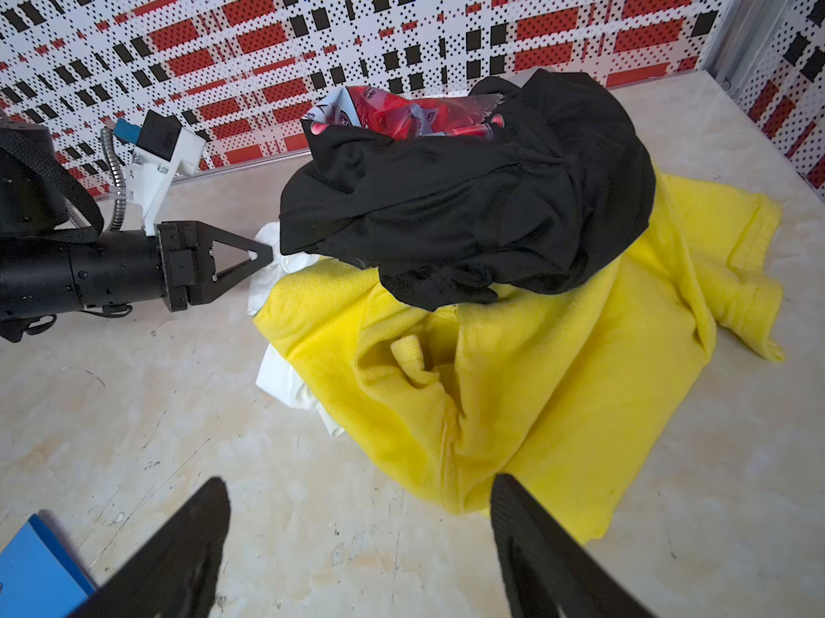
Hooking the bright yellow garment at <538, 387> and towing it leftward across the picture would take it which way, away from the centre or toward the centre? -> toward the centre
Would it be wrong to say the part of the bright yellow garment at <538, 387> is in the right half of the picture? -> no
